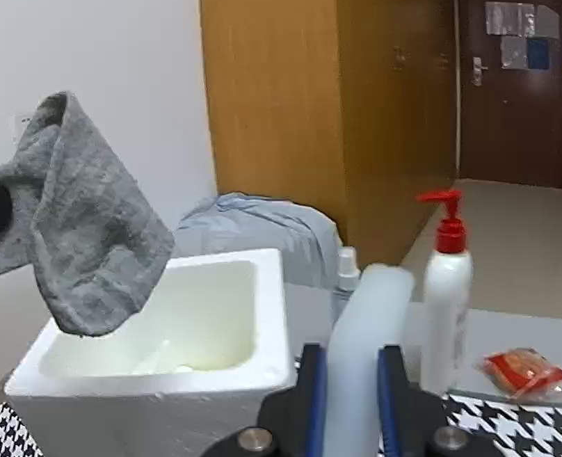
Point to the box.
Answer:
(156,371)

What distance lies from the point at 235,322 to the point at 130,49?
1.26 m

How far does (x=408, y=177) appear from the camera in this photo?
2224mm

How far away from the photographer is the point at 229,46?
60.26 inches

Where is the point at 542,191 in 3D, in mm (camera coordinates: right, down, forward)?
(2186, -337, 3112)

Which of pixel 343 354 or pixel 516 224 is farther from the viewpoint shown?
pixel 516 224

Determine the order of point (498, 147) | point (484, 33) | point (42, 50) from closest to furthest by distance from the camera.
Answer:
point (42, 50) < point (484, 33) < point (498, 147)

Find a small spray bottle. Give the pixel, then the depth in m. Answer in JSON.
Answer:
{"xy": [348, 267], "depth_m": 0.419}

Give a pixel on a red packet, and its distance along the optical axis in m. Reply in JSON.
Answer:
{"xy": [524, 371], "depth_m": 0.348}

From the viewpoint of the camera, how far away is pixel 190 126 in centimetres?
161.5

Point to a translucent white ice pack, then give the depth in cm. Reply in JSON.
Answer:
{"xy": [361, 386], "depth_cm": 11.9}

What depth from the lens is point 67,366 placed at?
10.10 inches

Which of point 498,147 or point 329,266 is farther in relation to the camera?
point 498,147

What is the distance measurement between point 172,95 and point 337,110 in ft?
2.02

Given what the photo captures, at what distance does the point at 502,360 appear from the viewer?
375 millimetres

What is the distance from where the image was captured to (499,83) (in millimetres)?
3165

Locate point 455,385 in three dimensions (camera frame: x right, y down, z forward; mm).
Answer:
(172, 158, 381)

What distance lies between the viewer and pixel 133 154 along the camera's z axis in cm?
139.3

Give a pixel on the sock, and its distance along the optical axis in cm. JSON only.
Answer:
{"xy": [85, 226], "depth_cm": 15.7}

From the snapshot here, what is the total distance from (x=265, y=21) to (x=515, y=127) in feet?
9.03

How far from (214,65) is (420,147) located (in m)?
1.36

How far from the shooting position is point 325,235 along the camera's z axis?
1.49m
